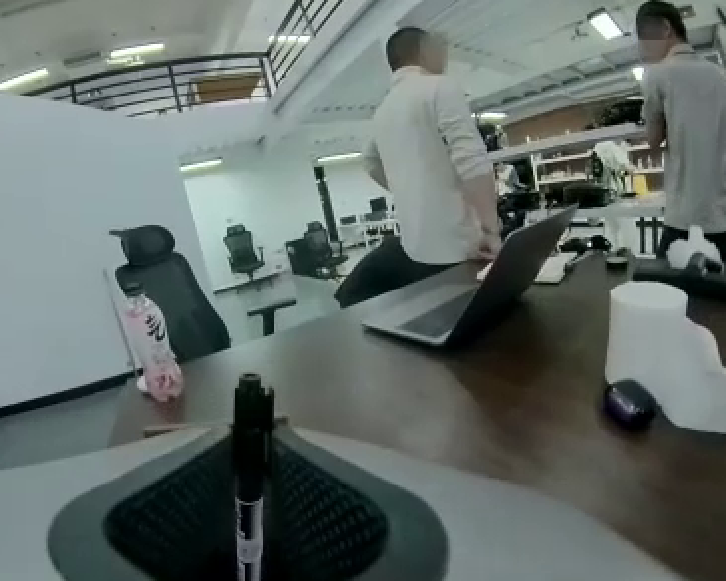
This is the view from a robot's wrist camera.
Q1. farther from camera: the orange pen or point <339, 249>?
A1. I'd need a view that shows the orange pen, and this one doesn't.

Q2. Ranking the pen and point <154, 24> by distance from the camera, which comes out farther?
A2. point <154, 24>

